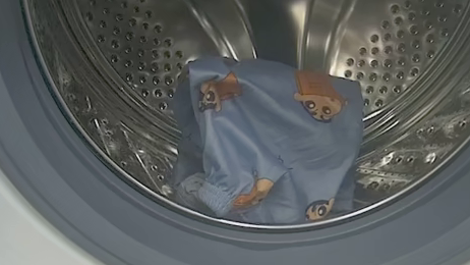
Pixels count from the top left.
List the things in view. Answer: A blue-grey cloth with a cartoon animal print, a perforated metal drum, and the machine's grey rim and white outer casing.
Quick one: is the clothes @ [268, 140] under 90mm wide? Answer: No
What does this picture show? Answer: A blue-grey piece of fabric with brown cartoon animals on it lies inside the metal drum of a washing machine or dryer.
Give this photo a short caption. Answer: Cartoon-print fabric in a laundry drum
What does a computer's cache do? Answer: It keeps frequently used data close at hand so it can be accessed faster.
